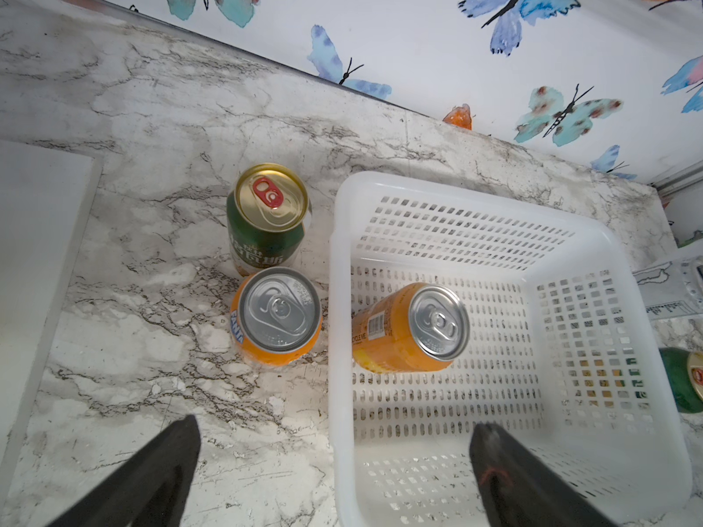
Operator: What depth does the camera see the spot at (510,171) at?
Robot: 510 mm.
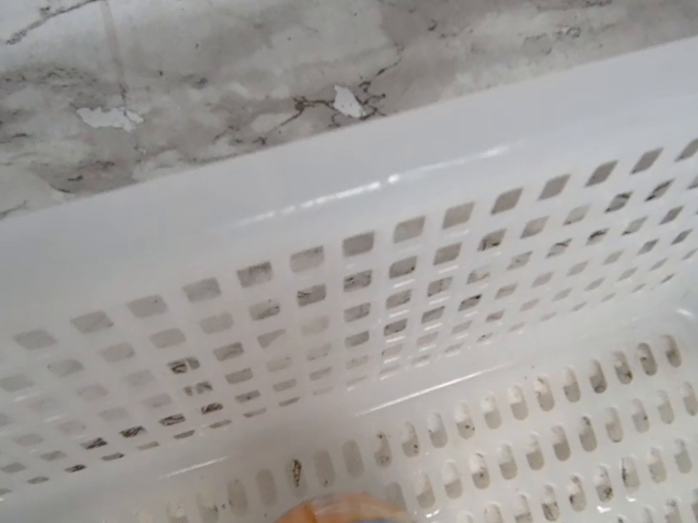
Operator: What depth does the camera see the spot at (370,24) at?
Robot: 240 mm.
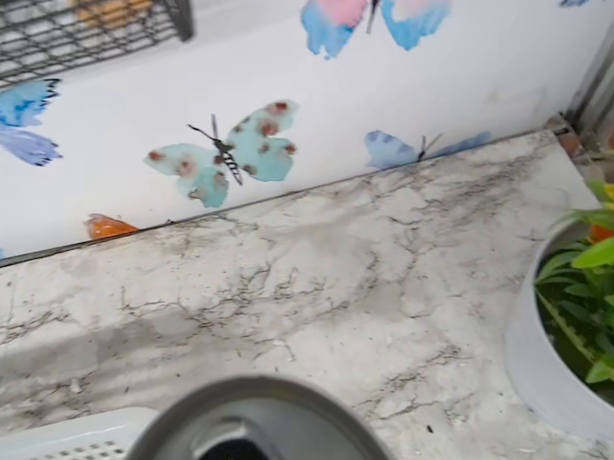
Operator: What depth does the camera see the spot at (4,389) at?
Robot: 373 mm.
